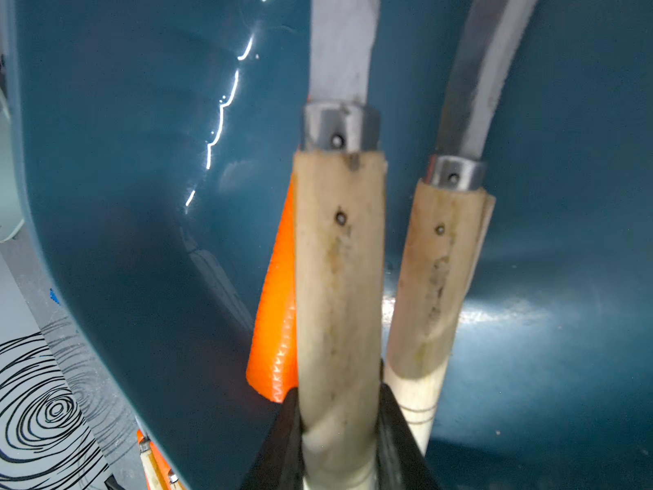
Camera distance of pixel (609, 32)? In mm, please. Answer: Roughly 66 millimeters from the viewpoint.
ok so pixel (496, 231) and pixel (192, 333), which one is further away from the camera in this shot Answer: Looks like pixel (192, 333).
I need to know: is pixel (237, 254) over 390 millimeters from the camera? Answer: No
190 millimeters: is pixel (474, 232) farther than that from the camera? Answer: No
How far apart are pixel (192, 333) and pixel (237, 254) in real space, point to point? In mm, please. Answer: approx 46 millimeters
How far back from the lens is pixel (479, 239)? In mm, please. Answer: 83 millimeters.
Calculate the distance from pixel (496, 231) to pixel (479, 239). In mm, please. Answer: It comes to 16 millimeters.
